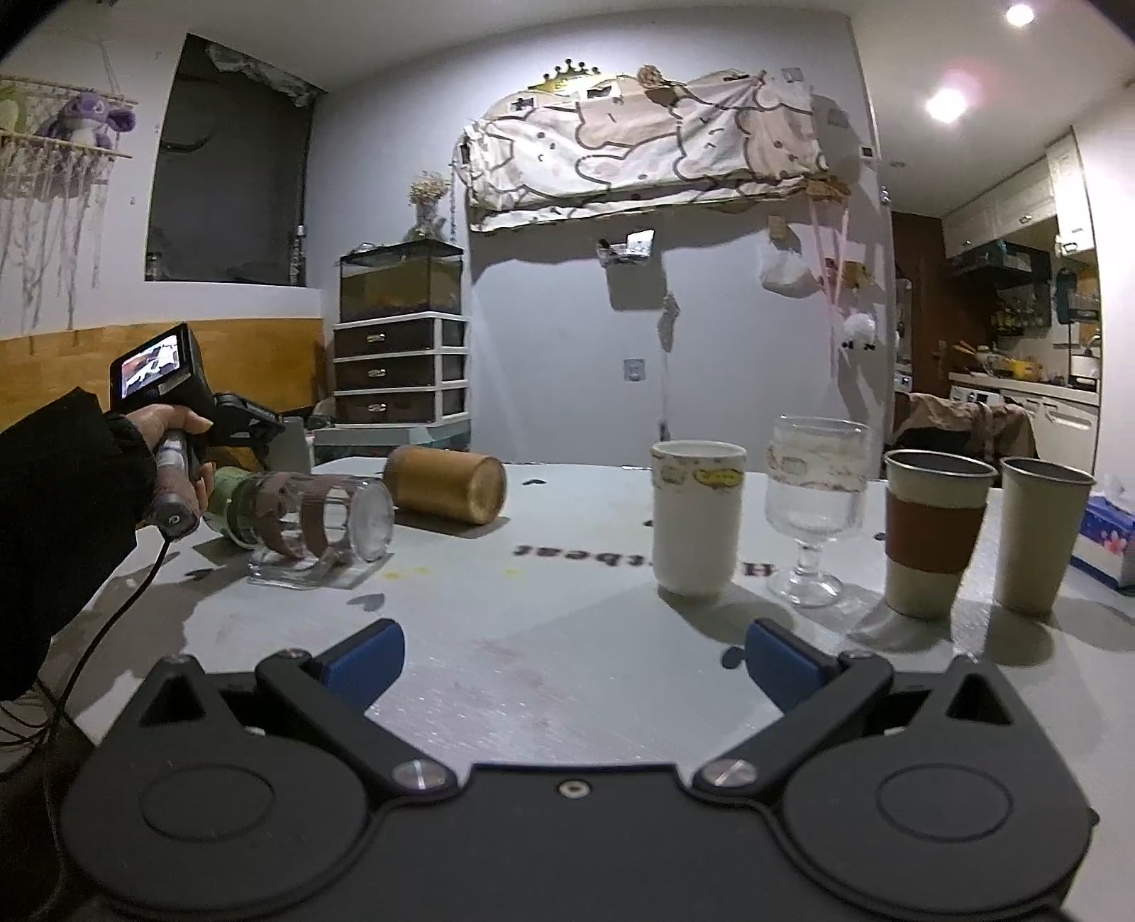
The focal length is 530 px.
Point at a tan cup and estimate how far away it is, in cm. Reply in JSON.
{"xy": [936, 494], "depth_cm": 27.1}
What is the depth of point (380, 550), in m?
0.434
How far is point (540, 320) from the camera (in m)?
1.362
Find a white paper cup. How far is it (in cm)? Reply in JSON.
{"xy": [699, 478], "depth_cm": 32.5}
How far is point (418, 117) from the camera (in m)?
1.287
